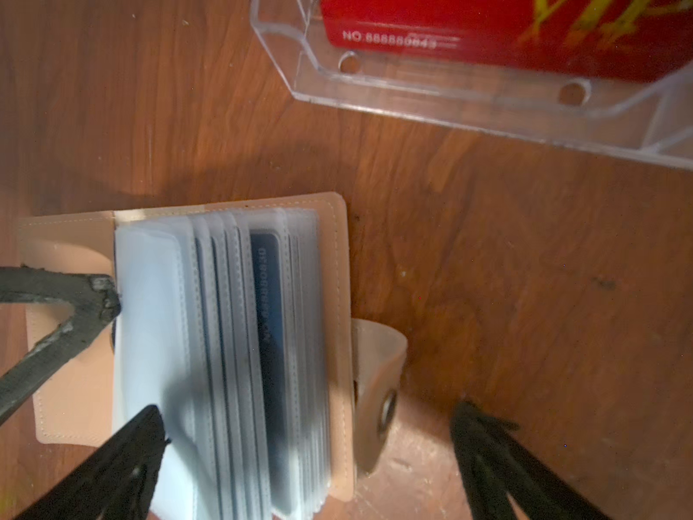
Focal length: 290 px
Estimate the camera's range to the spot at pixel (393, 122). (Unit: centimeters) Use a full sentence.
The estimated depth of the spot at pixel (393, 122) from the camera is 9.4cm.
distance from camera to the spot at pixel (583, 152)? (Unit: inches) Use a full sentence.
From the lens, the spot at pixel (583, 152) is about 3.4in away.
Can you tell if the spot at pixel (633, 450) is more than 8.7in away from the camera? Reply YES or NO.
NO
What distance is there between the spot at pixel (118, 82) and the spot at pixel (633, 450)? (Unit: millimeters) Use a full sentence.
Measured point to point, the spot at pixel (118, 82) and the spot at pixel (633, 450) are 219mm apart.
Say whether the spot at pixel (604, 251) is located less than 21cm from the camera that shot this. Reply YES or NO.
YES
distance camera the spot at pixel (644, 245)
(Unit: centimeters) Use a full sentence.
Relative to the camera, the spot at pixel (644, 245) sits at a depth of 8.6cm.
